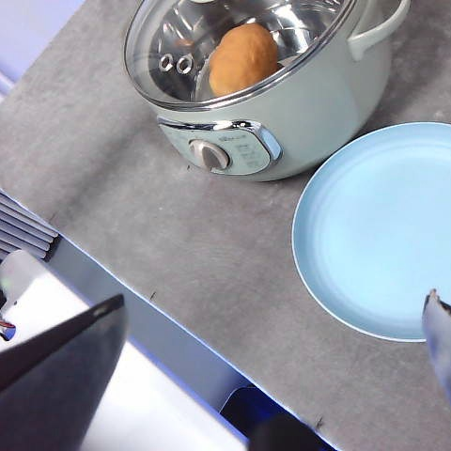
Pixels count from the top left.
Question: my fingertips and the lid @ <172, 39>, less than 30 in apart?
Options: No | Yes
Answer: Yes

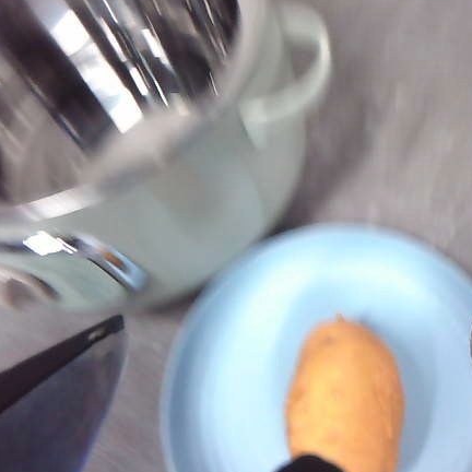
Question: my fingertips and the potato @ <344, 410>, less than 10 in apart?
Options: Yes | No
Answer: Yes

